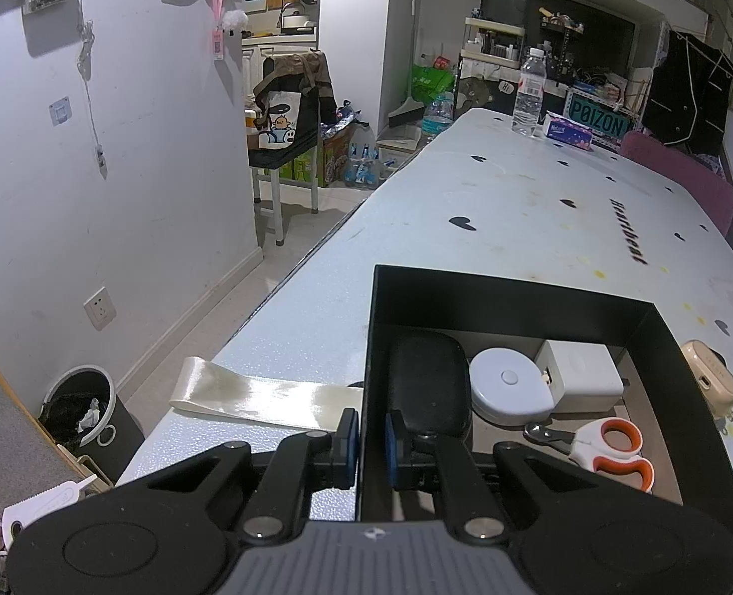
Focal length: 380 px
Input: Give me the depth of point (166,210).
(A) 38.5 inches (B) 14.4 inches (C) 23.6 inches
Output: (A)
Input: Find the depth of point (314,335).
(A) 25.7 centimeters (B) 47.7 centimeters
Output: (A)
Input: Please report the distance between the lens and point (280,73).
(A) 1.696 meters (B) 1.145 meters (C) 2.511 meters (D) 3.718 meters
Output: (B)
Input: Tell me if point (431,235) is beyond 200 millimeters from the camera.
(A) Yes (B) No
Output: (A)
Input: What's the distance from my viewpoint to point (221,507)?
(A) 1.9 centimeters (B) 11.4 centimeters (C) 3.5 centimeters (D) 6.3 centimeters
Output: (D)
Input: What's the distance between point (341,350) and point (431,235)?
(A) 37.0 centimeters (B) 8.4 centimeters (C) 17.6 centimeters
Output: (C)
